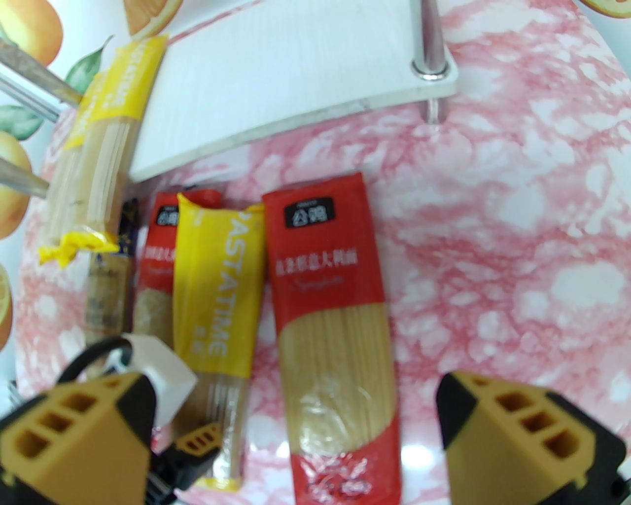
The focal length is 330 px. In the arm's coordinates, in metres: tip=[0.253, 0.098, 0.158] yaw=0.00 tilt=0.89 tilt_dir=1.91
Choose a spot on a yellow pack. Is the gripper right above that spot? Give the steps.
Yellow pack: at (128, 85)
Going straight down, the gripper lands at: (374, 372)
Error right in the image ~ -0.229 m
Error up in the image ~ 0.289 m
Image right, in the arm's axes = (cos(yaw), sin(yaw)) = (cos(0.00), sin(0.00)) = (1.000, 0.000)
Image up, in the arm's axes = (-sin(yaw), cos(yaw)) = (0.000, 1.000)
Move = error right * image right + error up * image up = -0.229 * (1.000, 0.000) + 0.289 * (0.000, 1.000) = (-0.229, 0.289) m
Goal = tip + move = (0.253, 0.098) + (-0.229, 0.289) = (0.024, 0.387) m
Length of the move = sqrt((-0.229)**2 + 0.289**2) = 0.369 m
Lined up (within 0.02 m)? 0.369 >= 0.02, so no
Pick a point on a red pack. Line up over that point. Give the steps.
Red pack: at (325, 272)
Going straight down, the gripper lands at: (374, 372)
Error right in the image ~ -0.030 m
Error up in the image ~ 0.073 m
Image right, in the arm's axes = (cos(yaw), sin(yaw)) = (cos(0.00), sin(0.00)) = (1.000, 0.000)
Image up, in the arm's axes = (-sin(yaw), cos(yaw)) = (0.000, 1.000)
Move = error right * image right + error up * image up = -0.030 * (1.000, 0.000) + 0.073 * (0.000, 1.000) = (-0.030, 0.073) m
Goal = tip + move = (0.253, 0.098) + (-0.030, 0.073) = (0.223, 0.171) m
Length of the move = sqrt((-0.030)**2 + 0.073**2) = 0.079 m
Lined up before the move (within 0.02 m)? 0.079 >= 0.02, so no
